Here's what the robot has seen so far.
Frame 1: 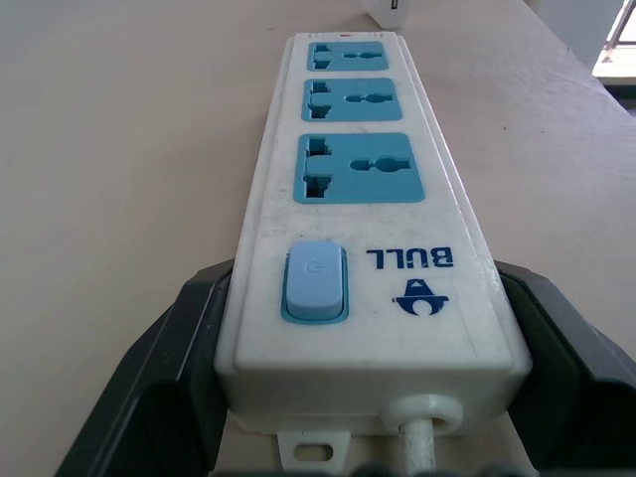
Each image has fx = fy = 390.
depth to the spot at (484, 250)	0.084 m
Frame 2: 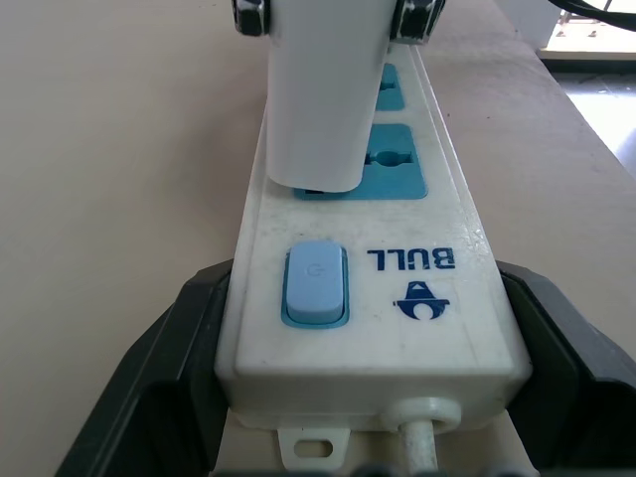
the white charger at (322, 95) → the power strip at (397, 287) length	0.042 m
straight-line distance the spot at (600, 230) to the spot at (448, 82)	0.111 m
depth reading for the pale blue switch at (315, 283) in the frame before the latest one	0.075 m
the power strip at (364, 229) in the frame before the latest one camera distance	0.089 m
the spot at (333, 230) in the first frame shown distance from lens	0.089 m
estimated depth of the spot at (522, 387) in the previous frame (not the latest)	0.071 m
